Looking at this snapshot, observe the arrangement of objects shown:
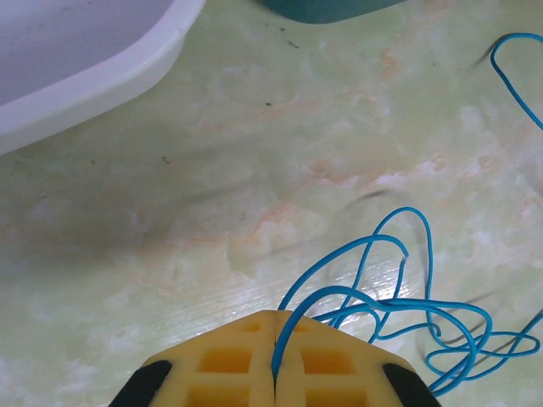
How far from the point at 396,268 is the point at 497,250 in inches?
2.57

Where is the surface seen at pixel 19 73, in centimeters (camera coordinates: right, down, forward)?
(-9.7, -5.0, 12.7)

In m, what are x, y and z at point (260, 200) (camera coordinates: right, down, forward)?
(-0.005, -0.001, 0.156)

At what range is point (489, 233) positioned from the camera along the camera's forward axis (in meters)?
0.186

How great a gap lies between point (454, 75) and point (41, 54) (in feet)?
0.629

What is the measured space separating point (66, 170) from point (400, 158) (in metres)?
0.155

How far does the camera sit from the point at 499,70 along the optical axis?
7.10 inches

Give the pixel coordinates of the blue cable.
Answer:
[399,314]

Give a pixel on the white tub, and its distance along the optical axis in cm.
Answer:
(103, 77), 7.8 cm

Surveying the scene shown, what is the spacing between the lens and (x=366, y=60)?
0.163 m

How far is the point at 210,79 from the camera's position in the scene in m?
0.147

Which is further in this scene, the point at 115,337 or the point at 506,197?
the point at 506,197

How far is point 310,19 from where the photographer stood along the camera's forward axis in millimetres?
145

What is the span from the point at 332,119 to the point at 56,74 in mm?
119

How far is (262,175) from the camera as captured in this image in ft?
0.509

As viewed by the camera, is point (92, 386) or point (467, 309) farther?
point (467, 309)

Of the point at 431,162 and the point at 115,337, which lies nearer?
the point at 115,337

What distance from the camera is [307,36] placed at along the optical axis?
0.509 feet

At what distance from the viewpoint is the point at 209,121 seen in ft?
0.486
